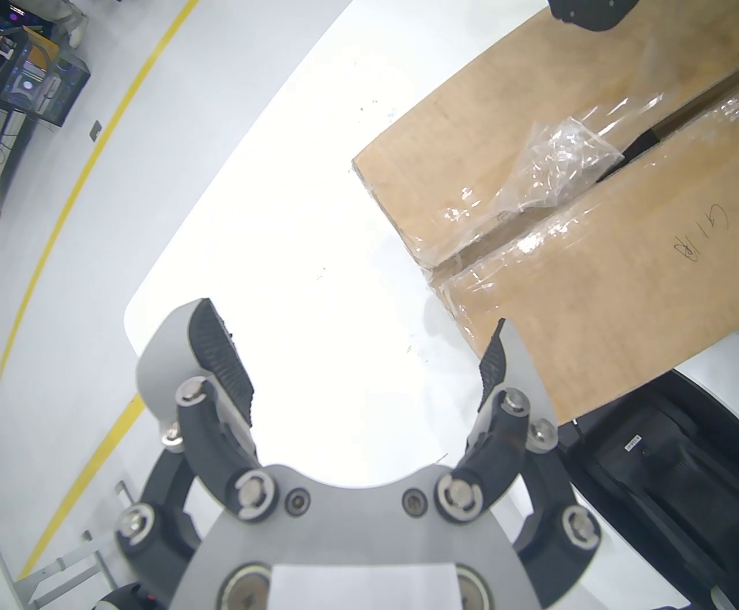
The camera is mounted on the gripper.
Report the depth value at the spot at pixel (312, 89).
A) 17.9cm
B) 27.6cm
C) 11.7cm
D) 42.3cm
D
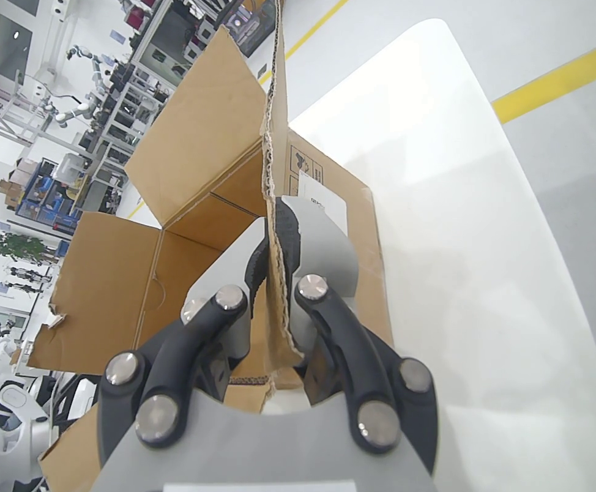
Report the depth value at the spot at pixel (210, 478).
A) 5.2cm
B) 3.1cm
A
